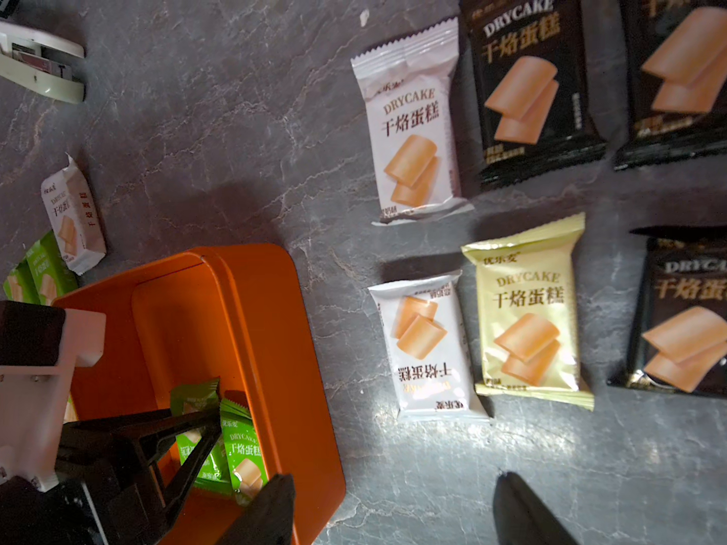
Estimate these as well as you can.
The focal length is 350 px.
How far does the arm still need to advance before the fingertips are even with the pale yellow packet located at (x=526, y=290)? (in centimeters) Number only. 9
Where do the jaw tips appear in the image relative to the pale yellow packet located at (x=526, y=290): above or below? below
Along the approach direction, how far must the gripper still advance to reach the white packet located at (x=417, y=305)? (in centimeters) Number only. 10
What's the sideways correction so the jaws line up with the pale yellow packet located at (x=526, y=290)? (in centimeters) 6 right
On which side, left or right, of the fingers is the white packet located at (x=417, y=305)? right
